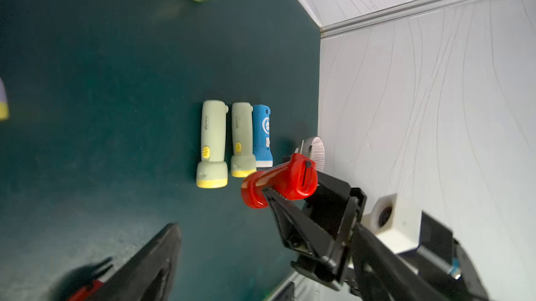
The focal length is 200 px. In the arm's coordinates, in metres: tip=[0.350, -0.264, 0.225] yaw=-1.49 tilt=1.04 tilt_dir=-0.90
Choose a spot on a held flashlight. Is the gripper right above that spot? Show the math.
Held flashlight: pixel (280, 181)
Spot straight below the gripper: (107, 176)
Error right in the picture ≈ 0.093 m
Error up in the picture ≈ -0.001 m
Picture right, in the arm's axes = (cos(yaw), sin(yaw)) = (cos(-1.49), sin(-1.49)) = (0.081, -0.997)
Picture up, in the arm's axes = (-sin(yaw), cos(yaw)) = (0.997, 0.081)
Move = error right * picture right + error up * picture up = 0.093 * (0.081, -0.997) + (-0.001) * (0.997, 0.081) = (0.007, -0.093) m
Goal = tip + move = (0.350, -0.264) + (0.007, -0.093) = (0.357, -0.357) m
Distance to move = sqrt(0.007^2 + (-0.093)^2) = 0.093 m
Lined up (within 0.02 m)? 0.093 >= 0.02, so no
